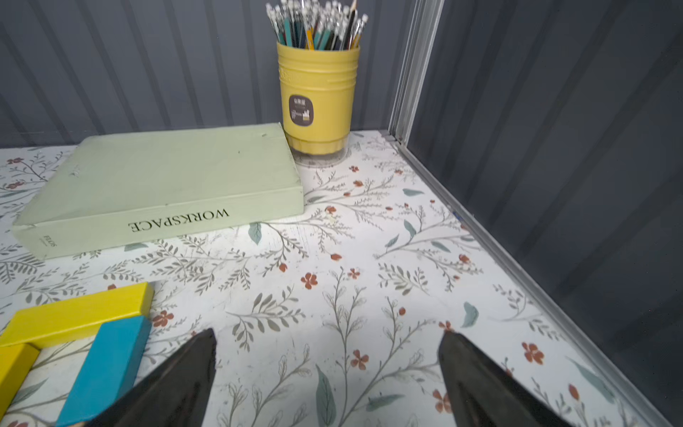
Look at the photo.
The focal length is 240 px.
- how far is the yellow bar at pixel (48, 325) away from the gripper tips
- The straight-line distance between the gripper tips and the yellow bar at pixel (48, 325) is 0.232 m.
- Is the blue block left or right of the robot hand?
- To reach the blue block, the hand has to go left.
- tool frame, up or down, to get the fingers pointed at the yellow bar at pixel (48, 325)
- To aim directly at the yellow bar at pixel (48, 325), the end effector must shift, in its own frame, down.
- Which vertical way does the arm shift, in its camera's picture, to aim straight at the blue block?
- For pointing at the blue block, the required shift in the wrist image is down.
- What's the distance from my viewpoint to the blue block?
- The distance from the camera to the blue block is 0.158 m.
